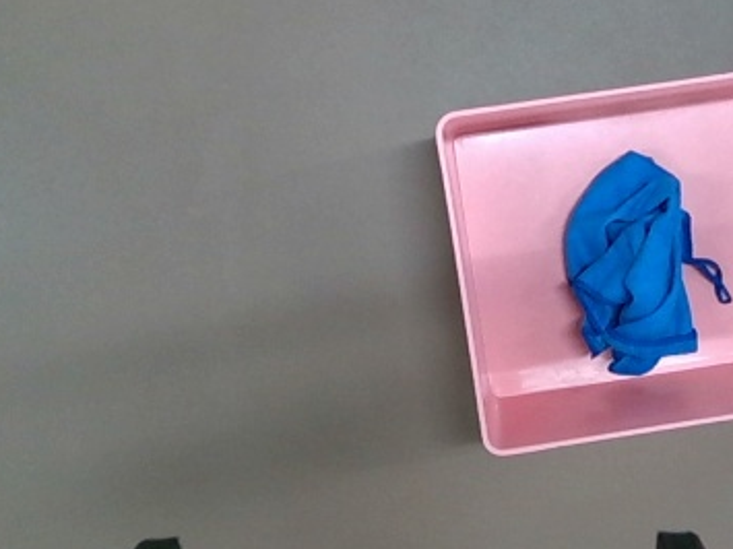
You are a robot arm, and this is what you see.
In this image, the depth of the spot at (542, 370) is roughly 64.3 cm.
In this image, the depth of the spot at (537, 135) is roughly 61.2 cm.
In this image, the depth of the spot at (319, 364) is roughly 65.7 cm.
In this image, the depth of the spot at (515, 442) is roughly 56.9 cm.
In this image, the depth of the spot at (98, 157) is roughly 65.0 cm.
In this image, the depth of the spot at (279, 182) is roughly 63.7 cm.
